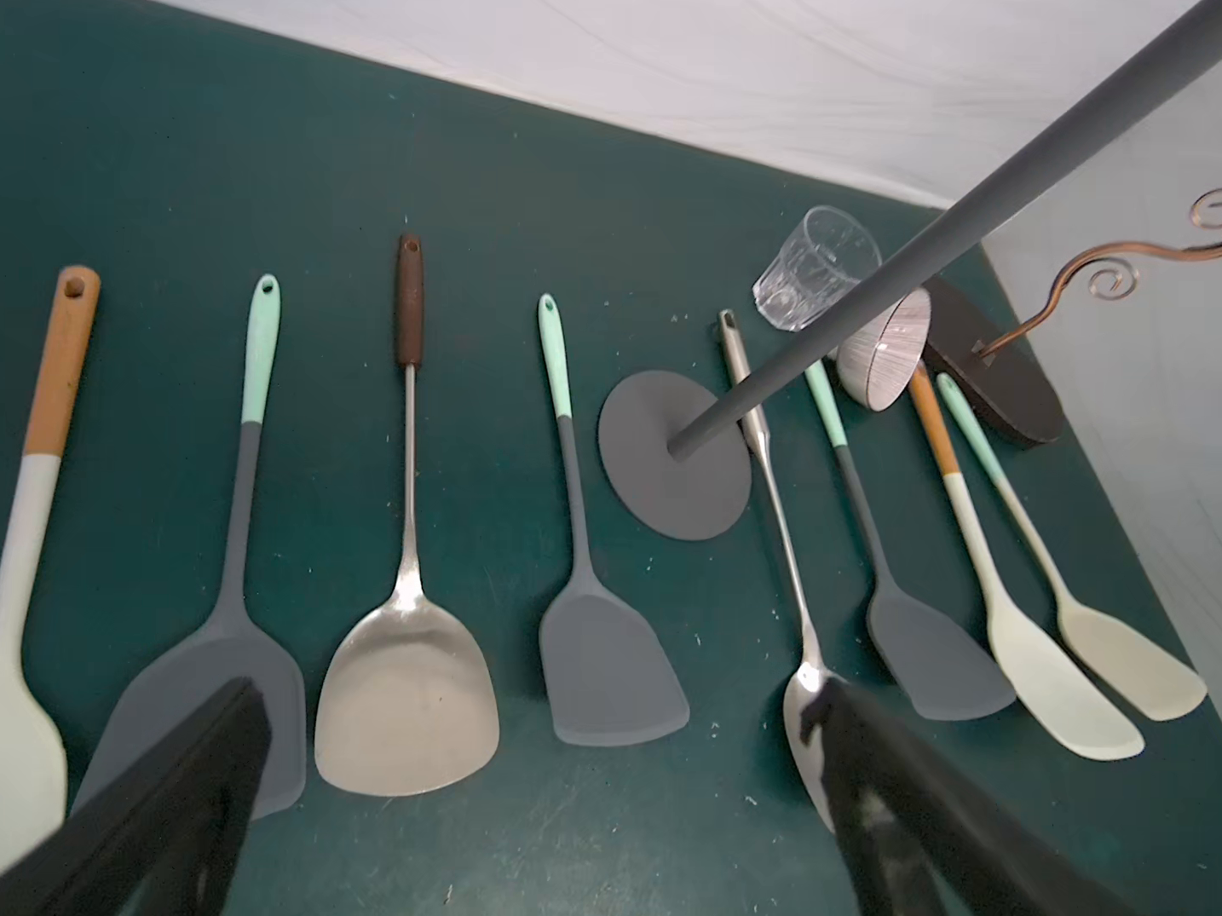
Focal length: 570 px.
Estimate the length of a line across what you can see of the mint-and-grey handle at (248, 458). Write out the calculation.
Actual span ≈ 22.2 cm
Edges: (229, 615), (271, 275)
Apparent span = √((271 − 229)² + (615 − 275)²) = 343 px
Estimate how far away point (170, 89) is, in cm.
47.6
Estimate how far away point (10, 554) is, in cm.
30.4
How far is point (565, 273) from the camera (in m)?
0.52
